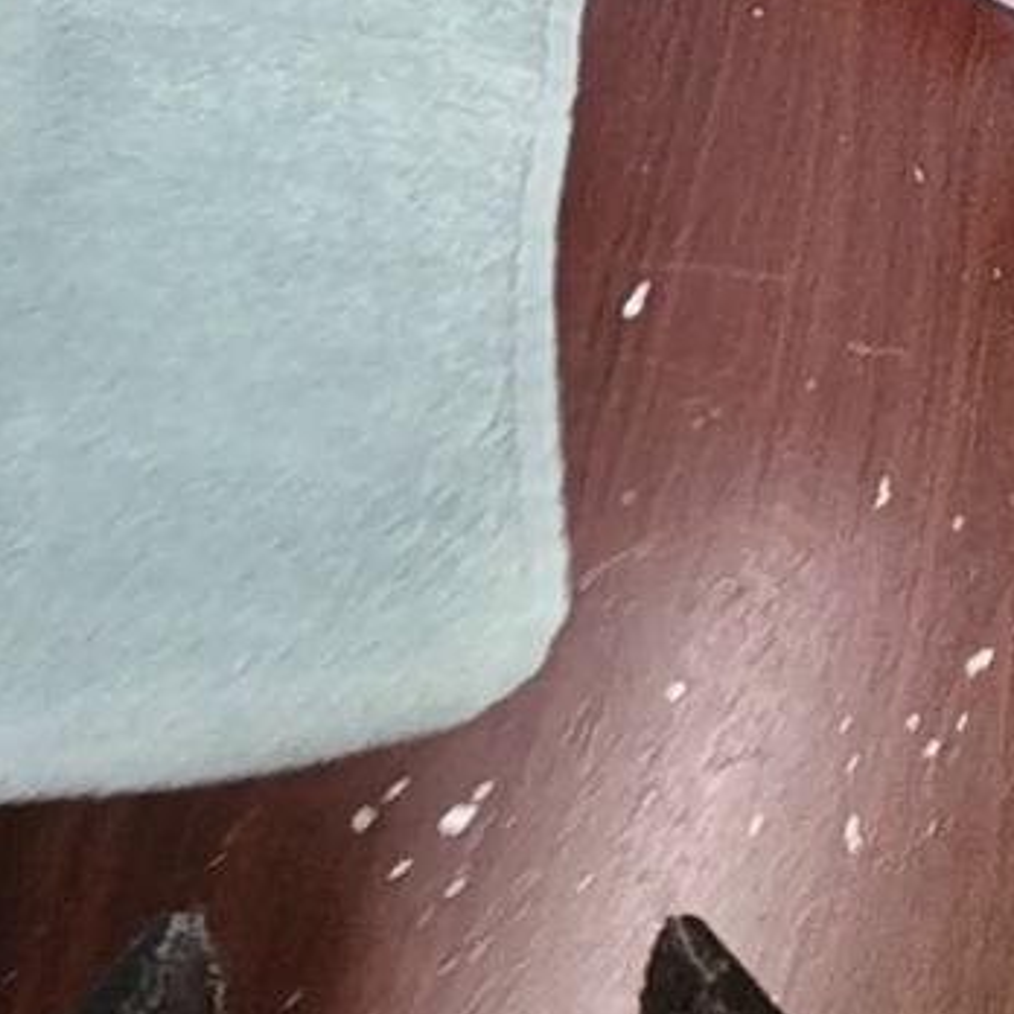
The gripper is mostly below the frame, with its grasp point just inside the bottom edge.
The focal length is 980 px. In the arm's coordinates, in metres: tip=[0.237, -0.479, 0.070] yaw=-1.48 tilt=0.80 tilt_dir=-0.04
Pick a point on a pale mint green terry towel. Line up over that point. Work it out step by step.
Pale mint green terry towel: at (135, 473)
Where the gripper would land: (377, 919)
Gap right in the picture ≈ -0.041 m
Gap up in the picture ≈ 0.069 m
Picture right, in the arm's axes = (cos(yaw), sin(yaw)) = (cos(-1.48), sin(-1.48)) = (0.091, -0.996)
Picture up, in the arm's axes = (-sin(yaw), cos(yaw)) = (0.996, 0.091)
Move = gap right * picture right + gap up * picture up = -0.041 * (0.091, -0.996) + 0.069 * (0.996, 0.091) = (0.065, 0.047) m
Goal = tip + move = (0.237, -0.479) + (0.065, 0.047) = (0.302, -0.432) m
Length of the move = sqrt(0.065^2 + 0.047^2) = 0.080 m
Lined up before the move (within 0.02 m)? 0.080 >= 0.02, so no
